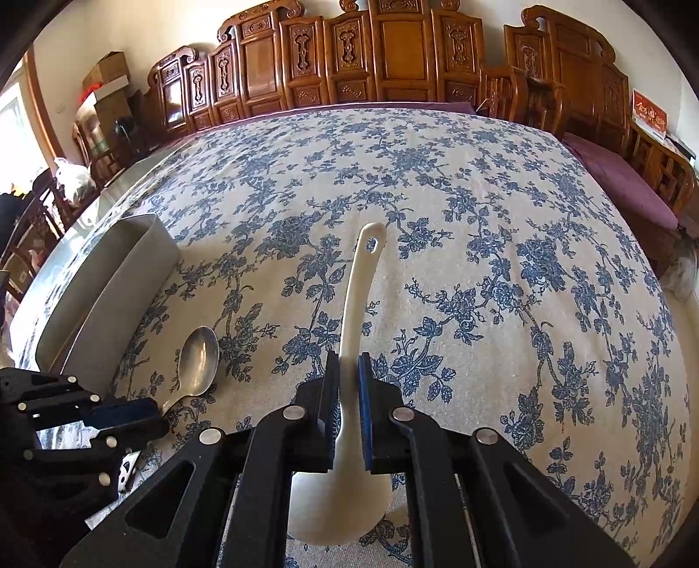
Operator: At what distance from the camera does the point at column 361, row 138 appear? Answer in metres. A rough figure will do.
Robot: 0.38 m
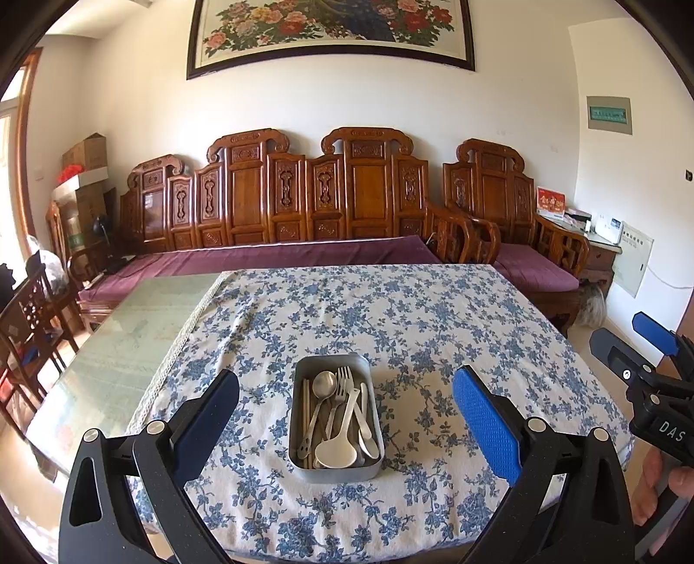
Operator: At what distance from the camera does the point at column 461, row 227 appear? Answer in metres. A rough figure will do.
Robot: 0.98 m
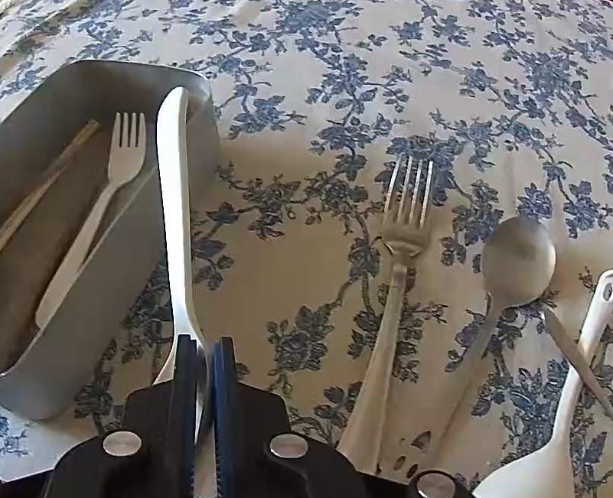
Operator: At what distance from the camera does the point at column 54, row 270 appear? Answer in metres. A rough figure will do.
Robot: 0.24 m
